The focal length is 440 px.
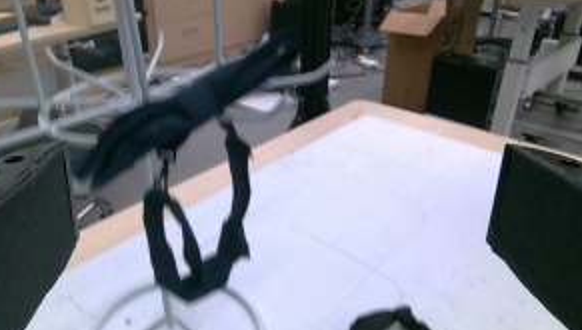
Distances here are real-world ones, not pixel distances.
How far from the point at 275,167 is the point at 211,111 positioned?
0.396 metres

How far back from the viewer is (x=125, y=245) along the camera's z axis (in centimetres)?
42.8

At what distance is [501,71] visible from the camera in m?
2.045

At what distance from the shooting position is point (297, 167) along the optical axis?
1.903 ft

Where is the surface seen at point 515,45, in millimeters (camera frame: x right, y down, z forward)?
(941, -513, 1930)

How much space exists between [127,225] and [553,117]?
96.06 inches

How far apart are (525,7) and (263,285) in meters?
1.895

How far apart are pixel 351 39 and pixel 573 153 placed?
196.0 centimetres

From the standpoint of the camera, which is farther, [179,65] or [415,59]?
[179,65]

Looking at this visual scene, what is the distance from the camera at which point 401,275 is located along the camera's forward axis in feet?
1.361

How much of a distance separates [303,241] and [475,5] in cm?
236.2

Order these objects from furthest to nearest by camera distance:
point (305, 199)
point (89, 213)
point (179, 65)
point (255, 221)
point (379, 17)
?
point (379, 17) > point (179, 65) > point (89, 213) > point (305, 199) > point (255, 221)

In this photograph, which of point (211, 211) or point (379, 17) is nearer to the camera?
point (211, 211)

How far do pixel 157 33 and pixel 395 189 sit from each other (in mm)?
2611

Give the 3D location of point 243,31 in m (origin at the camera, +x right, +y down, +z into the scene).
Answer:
(-0.378, -1.046, 3.312)

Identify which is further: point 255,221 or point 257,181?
point 257,181

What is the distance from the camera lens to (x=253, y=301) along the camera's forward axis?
1.236 ft

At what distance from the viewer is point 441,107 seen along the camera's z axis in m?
2.294

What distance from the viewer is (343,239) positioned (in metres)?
0.456

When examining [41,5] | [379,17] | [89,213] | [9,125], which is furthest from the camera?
[379,17]

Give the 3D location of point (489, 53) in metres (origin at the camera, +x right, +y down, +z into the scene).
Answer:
(1.373, -0.791, 3.171)

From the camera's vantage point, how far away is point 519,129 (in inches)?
84.71

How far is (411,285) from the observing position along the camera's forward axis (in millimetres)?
404
